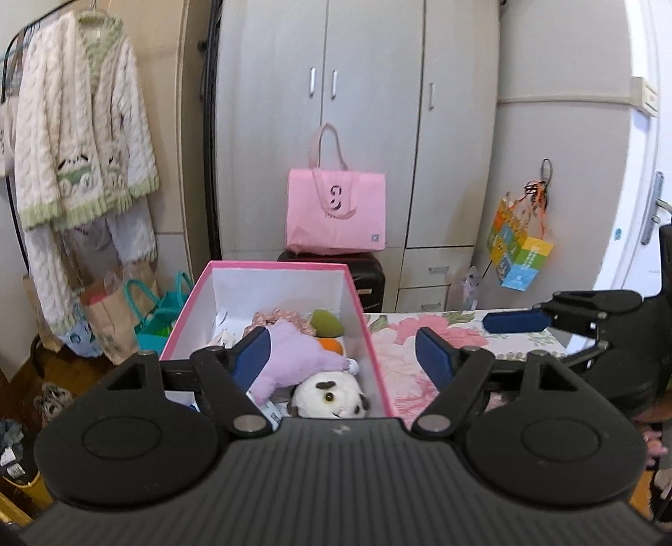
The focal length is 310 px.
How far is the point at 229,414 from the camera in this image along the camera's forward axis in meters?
0.061

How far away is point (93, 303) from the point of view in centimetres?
85.7

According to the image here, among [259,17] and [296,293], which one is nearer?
[296,293]

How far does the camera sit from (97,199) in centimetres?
68.1

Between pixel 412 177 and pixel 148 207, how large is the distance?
1013 millimetres

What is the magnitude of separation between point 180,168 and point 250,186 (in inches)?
12.03

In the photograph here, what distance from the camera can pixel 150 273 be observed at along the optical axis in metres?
1.037

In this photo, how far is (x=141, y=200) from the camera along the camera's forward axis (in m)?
0.987

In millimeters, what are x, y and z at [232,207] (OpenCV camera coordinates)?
(-370, -178, 1027)

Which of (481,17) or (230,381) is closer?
(230,381)

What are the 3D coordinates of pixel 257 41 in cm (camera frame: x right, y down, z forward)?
(-26.4, -70.2, 80.7)

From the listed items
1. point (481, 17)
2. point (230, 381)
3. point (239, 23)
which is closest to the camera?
point (230, 381)

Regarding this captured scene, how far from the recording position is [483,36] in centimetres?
89.8

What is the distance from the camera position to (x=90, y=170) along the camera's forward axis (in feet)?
2.099

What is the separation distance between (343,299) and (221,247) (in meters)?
0.761

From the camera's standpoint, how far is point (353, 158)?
3.397ft

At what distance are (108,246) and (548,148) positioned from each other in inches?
67.82

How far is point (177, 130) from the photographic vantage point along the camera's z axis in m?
0.963

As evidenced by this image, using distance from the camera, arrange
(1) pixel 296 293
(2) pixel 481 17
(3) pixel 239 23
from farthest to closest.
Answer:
(2) pixel 481 17 → (3) pixel 239 23 → (1) pixel 296 293

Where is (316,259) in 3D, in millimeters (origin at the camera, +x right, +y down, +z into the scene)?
(-75, 1, 1009)

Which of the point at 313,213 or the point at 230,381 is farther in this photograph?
the point at 313,213

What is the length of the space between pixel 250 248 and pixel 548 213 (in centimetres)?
102.8

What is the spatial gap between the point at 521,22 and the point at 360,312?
4.182 feet
